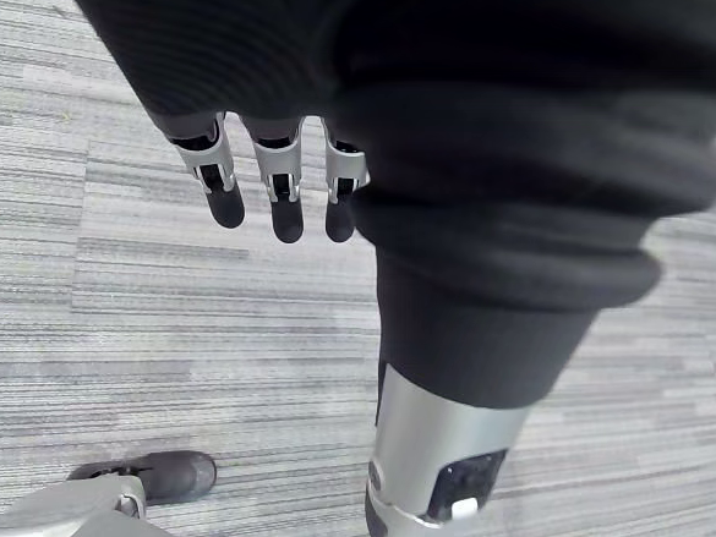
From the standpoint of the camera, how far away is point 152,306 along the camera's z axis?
0.547 m

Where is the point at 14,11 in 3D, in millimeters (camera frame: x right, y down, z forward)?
(-560, -418, 608)

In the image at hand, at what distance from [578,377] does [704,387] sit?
1.353 feet

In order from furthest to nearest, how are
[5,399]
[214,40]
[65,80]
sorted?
[65,80]
[5,399]
[214,40]

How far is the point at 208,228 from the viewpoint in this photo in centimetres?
60.5

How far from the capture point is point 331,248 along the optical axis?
667mm

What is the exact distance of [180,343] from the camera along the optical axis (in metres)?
0.545

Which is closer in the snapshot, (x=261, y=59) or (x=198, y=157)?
(x=261, y=59)

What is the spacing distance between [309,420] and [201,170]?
0.508 metres

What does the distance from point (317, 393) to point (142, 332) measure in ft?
0.902

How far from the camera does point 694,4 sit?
0.123 feet

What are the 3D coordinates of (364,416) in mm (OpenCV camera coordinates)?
(10, 244, 598)

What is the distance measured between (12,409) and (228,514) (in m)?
0.310

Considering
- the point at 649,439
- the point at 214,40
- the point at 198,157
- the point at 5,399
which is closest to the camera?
the point at 214,40

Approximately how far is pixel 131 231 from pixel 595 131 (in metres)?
0.644

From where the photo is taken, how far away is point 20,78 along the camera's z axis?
0.581 metres

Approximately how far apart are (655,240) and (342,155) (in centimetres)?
120.5

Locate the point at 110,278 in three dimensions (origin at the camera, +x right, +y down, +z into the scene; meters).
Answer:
(-0.361, 0.015, 0.541)

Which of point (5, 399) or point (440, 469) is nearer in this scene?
point (440, 469)

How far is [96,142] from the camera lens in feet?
1.933

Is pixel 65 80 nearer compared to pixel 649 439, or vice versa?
pixel 65 80

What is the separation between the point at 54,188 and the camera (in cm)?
55.1

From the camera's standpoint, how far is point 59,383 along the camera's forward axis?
1.595 ft
